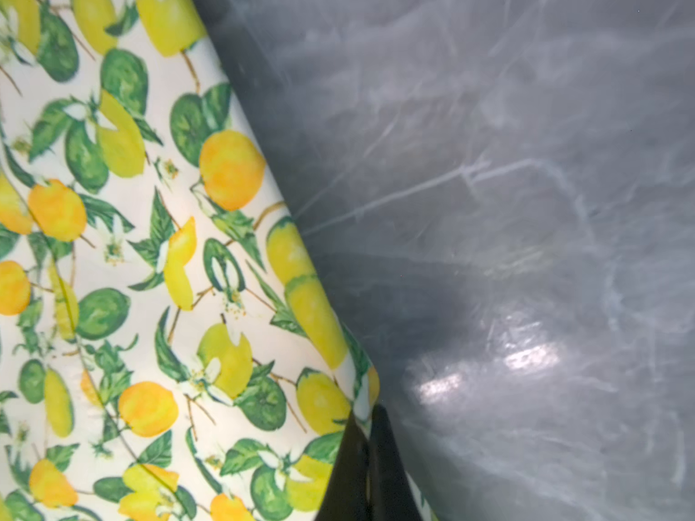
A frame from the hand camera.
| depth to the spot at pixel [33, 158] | 131 millimeters |
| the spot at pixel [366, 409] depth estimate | 90 millimeters |
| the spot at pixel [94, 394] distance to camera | 149 millimeters |
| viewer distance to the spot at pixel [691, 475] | 102 millimeters |
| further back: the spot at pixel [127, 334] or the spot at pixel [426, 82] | the spot at pixel [127, 334] |
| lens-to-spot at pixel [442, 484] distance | 125 millimeters |
